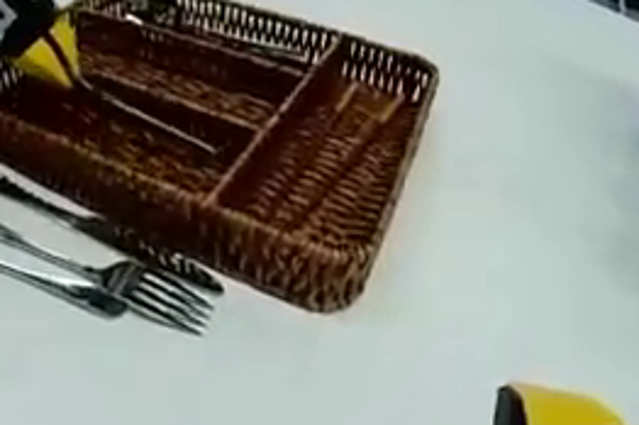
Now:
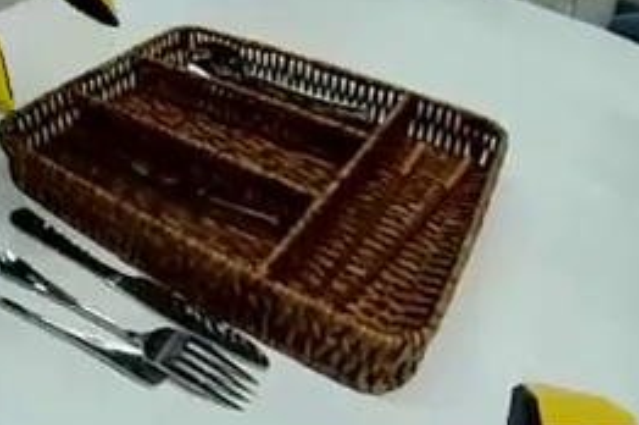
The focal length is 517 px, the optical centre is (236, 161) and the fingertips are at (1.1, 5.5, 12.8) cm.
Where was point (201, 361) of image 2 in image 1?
[159, 290]
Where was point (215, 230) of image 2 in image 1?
[162, 169]
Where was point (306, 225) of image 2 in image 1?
[249, 158]
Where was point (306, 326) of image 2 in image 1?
[256, 250]
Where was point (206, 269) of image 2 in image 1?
[156, 203]
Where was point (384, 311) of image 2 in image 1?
[328, 236]
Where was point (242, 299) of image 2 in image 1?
[193, 228]
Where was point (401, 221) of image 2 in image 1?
[339, 153]
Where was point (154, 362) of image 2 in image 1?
[114, 294]
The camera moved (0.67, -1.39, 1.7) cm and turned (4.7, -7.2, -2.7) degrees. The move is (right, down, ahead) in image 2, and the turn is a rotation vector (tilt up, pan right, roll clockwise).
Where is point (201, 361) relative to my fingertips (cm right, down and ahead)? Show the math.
Same point in image 1: (159, 290)
Lens distortion: too large to triangulate
Depth by eye: about 27.7 cm
Right of the camera: about -2.0 cm
Down from the camera: about 11.3 cm
From the fingertips = (right, down, depth) - fingertips = (-2.0, 11.3, 27.7) - (1.1, 5.5, 12.8) = (-3.1, 5.8, 14.9) cm
Would the fingertips close on that exact spot? no
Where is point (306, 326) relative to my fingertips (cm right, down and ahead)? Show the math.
Same point in image 1: (256, 250)
Lens distortion: too large to triangulate
Depth by eye: about 26.6 cm
Right of the camera: about 3.7 cm
Down from the camera: about 8.9 cm
From the fingertips = (right, down, depth) - fingertips = (3.7, 8.9, 26.6) - (1.1, 5.5, 12.8) = (2.6, 3.4, 13.8) cm
Would the fingertips close on that exact spot? no
